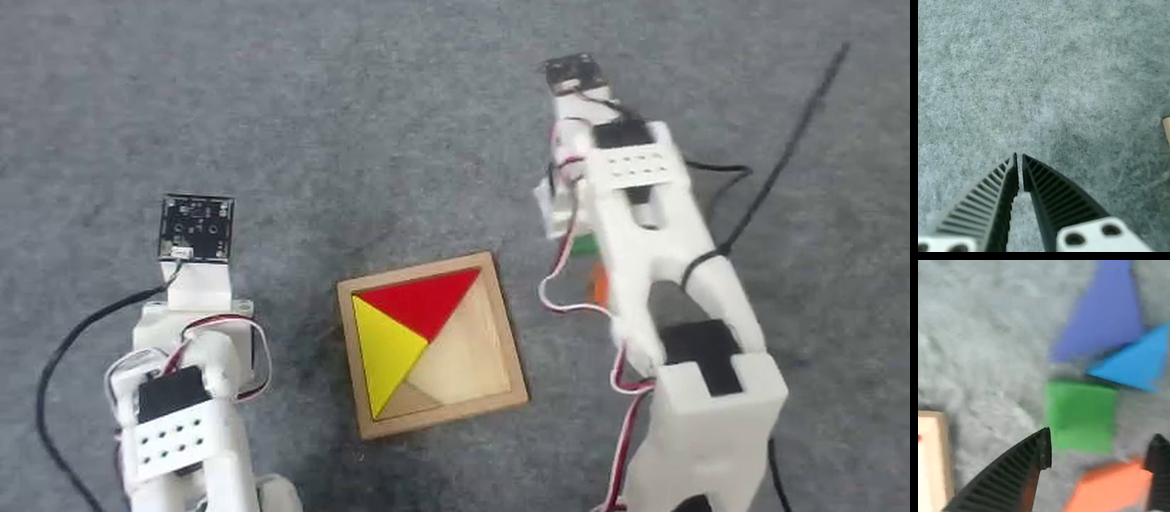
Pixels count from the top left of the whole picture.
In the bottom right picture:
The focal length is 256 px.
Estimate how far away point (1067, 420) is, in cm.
13.3
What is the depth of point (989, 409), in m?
0.141
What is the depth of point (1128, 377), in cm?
12.9
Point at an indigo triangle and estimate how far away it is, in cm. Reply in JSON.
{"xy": [1104, 320], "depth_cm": 12.2}
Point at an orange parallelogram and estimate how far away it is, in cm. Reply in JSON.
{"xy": [1104, 490], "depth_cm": 14.5}
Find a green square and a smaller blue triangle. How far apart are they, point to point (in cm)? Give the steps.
Green square: pixel (1079, 414), depth: about 13.2 cm
Smaller blue triangle: pixel (1135, 362), depth: about 12.7 cm
Offset across the image: about 3.8 cm
Depth offset = 13.2 - 12.7 = 0.5 cm
Total distance = sqrt(offset across the image^2 + depth offset^2) = sqrt(3.8^2 + 0.5^2) = 3.8 cm
